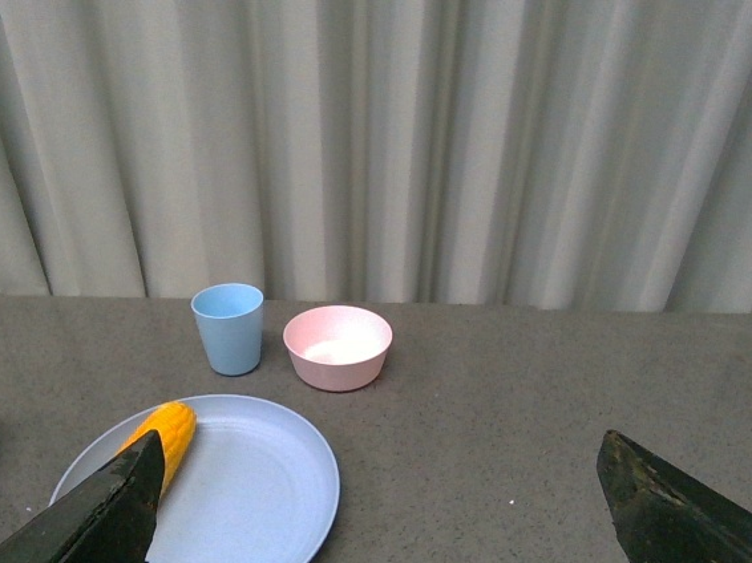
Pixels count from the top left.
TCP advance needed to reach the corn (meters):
0.286
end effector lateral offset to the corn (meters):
left by 0.144
